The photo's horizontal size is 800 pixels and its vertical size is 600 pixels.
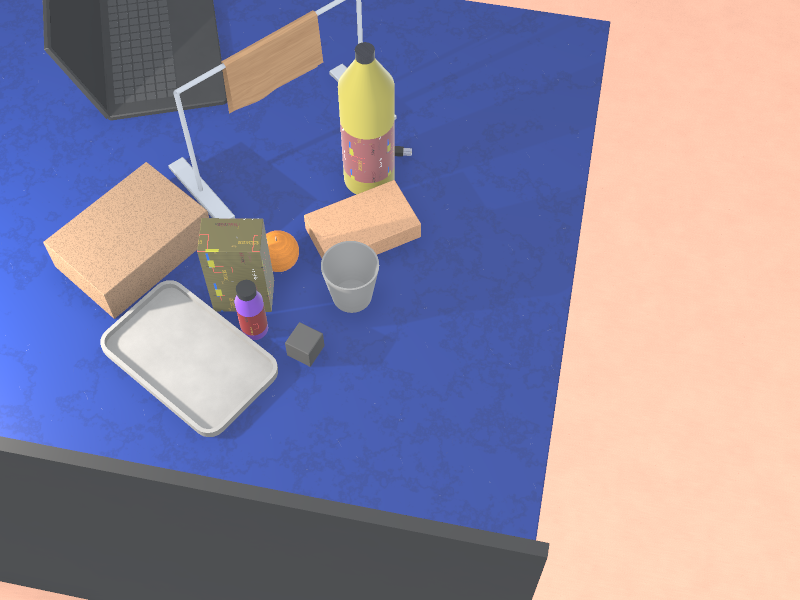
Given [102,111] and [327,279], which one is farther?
[102,111]

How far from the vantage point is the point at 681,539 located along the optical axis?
2.252 m

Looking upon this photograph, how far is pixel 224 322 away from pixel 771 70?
182.3 centimetres

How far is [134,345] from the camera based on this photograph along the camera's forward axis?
1739mm

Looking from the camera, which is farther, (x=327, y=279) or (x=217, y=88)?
(x=217, y=88)

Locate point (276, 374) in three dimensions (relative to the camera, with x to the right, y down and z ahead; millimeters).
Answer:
(-191, 115, 1709)

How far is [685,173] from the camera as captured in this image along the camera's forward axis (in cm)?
273.1

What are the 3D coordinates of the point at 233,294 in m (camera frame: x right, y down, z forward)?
(-0.260, -0.009, 1.728)

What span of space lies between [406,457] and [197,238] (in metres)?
0.508

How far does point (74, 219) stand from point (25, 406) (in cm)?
30.9

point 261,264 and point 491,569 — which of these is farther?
point 261,264

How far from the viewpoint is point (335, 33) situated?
208.7cm

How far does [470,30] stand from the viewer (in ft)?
6.861

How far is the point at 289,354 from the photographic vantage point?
1.725 meters

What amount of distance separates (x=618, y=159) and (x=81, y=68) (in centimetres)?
138.3

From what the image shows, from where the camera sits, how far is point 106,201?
179.5 cm

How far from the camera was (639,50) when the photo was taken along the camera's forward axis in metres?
2.941
